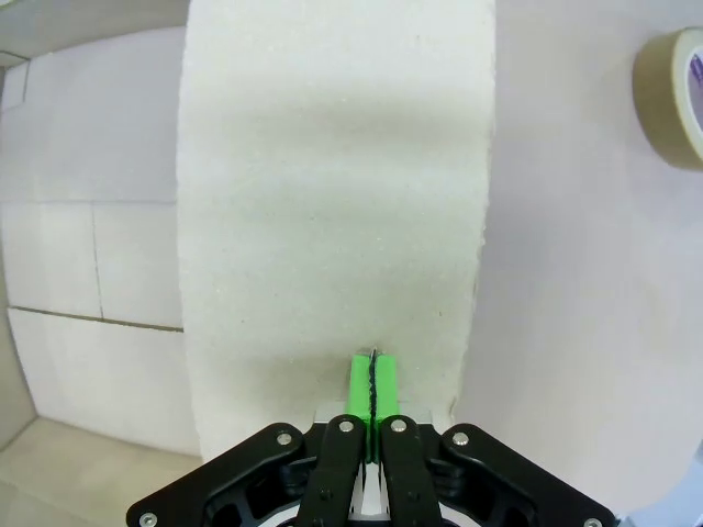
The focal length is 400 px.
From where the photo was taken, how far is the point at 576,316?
26.7 cm

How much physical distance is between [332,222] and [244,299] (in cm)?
4.3

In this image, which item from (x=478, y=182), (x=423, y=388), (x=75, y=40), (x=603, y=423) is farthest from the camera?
(x=603, y=423)

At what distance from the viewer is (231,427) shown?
0.157 metres

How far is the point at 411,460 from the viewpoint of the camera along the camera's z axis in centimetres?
8.8

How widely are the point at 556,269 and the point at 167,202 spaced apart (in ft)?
0.908

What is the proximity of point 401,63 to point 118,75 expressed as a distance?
0.229 m

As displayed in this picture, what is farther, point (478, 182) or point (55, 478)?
point (55, 478)

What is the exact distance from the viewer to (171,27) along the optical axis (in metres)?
0.220

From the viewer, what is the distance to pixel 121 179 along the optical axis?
247mm

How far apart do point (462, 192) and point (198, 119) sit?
9.5 cm

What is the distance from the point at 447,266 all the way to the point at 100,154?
25.7 centimetres

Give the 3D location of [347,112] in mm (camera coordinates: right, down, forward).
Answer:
(-2, -53, 124)

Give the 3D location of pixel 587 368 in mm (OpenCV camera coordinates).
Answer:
(190, 77, 278)

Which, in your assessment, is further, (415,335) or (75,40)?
(75,40)

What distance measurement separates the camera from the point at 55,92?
0.229m

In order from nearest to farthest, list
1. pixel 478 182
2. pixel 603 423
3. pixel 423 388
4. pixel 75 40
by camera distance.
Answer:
pixel 478 182
pixel 423 388
pixel 75 40
pixel 603 423

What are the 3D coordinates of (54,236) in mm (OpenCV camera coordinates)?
(-242, -30, 258)

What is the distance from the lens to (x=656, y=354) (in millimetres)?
275

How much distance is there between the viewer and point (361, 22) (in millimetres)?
114

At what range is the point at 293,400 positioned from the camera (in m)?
0.152

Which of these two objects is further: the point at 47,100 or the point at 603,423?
the point at 603,423

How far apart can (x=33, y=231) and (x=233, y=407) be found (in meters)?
0.259
